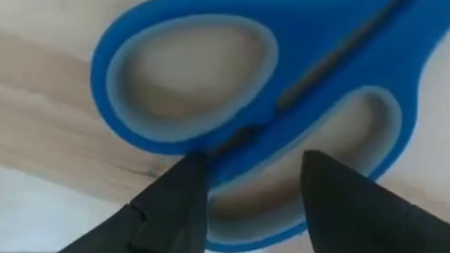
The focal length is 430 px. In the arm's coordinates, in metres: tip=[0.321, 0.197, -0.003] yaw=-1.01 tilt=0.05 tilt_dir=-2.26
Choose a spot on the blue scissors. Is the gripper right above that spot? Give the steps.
Blue scissors: pixel (280, 104)
Spot straight below the gripper: (256, 166)
Gap right in the picture ≈ 0.005 m
Gap up in the picture ≈ 0.017 m
Picture right, in the arm's axes = (cos(yaw), sin(yaw)) = (cos(-1.01), sin(-1.01)) = (0.532, -0.847)
Picture up, in the arm's axes = (-sin(yaw), cos(yaw)) = (0.847, 0.532)
Move = gap right · picture right + gap up · picture up = 0.005 · (0.532, -0.847) + 0.017 · (0.847, 0.532) = (0.017, 0.005) m
Target = tip + move = (0.321, 0.197) + (0.017, 0.005) = (0.338, 0.202) m
Distance to move = √(0.017² + 0.005²) = 0.018 m
Lined up (within 0.02 m)? 0.018 < 0.02, so yes
